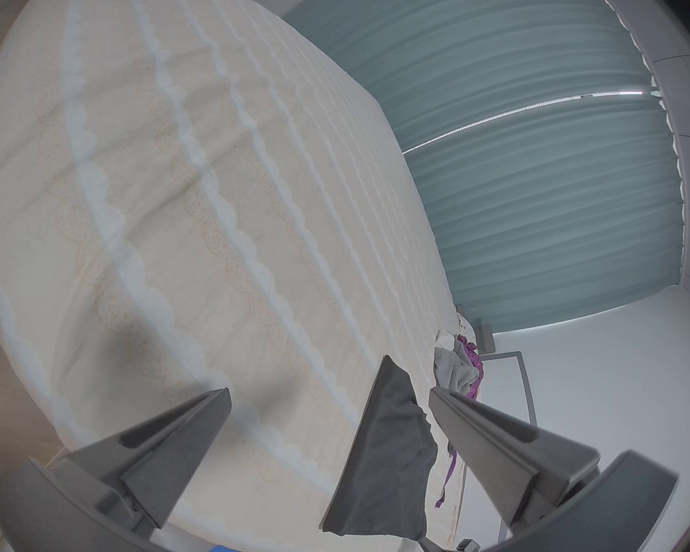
Q1. How far back from the lens is point (520,366) in m?
A1. It's roughly 1.28 m from the lens.

Q2. camera to point (487,154) distance pls
(Unit: m)
A2. Roughly 1.22 m from the viewpoint.

Q3. Tell me which of point (173,225) and point (498,190) sits nearer to the lens.
A3. Point (173,225) is nearer.

Q4. What depth would a depth sensor at the camera report for point (364,190) in m?
A4. The camera is 0.39 m from point (364,190).

